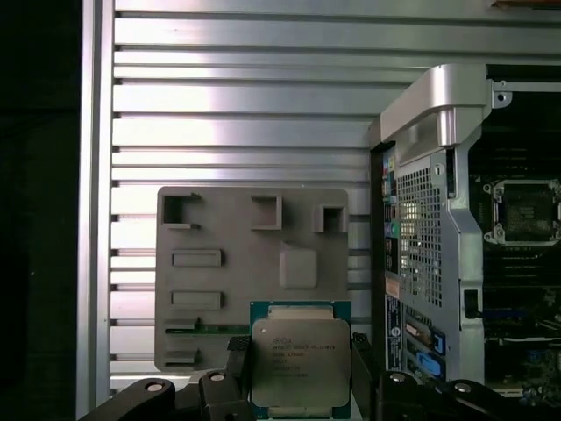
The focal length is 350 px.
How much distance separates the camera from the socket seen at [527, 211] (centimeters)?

Maybe 39.2 centimeters.

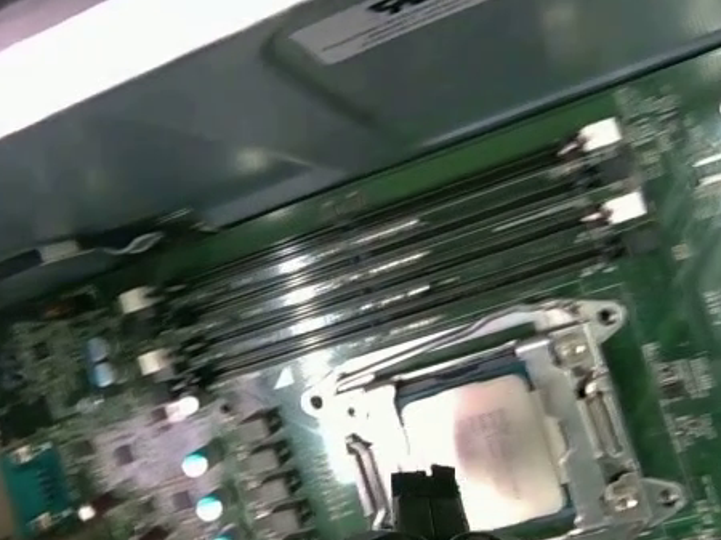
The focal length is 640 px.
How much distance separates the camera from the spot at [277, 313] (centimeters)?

Maybe 20.8 centimeters.

